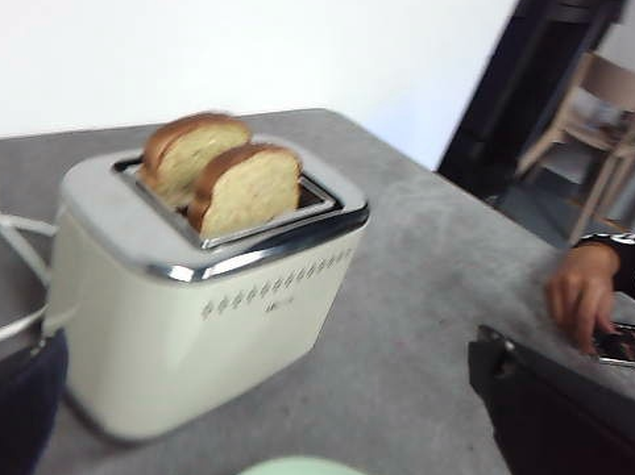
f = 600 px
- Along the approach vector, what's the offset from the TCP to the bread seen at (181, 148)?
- Only counting the approach direction, the bread seen at (181, 148) is forward of the fingertip plane by 33.2 centimeters.
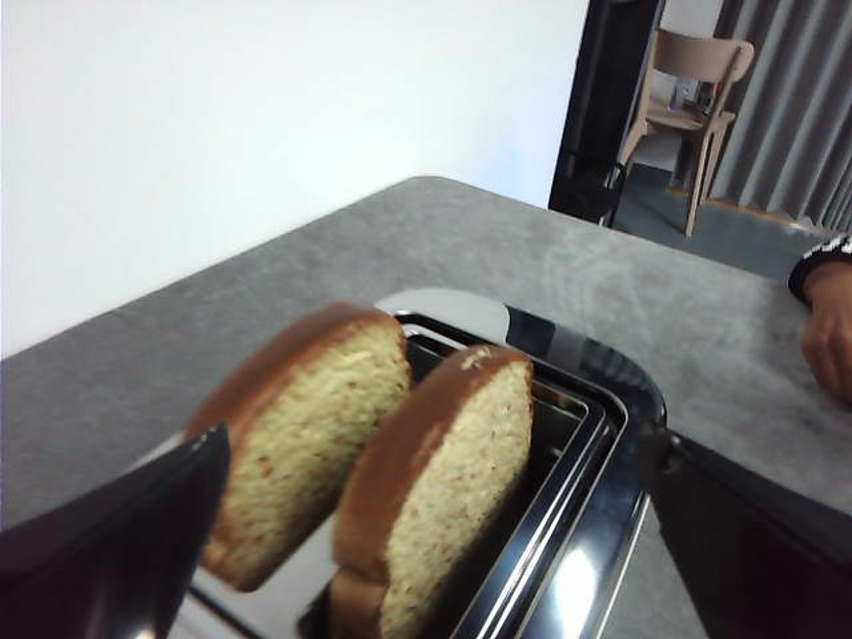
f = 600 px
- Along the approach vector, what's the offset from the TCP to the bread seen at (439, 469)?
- Only counting the approach direction, the bread seen at (439, 469) is forward of the fingertip plane by 4.1 centimeters.
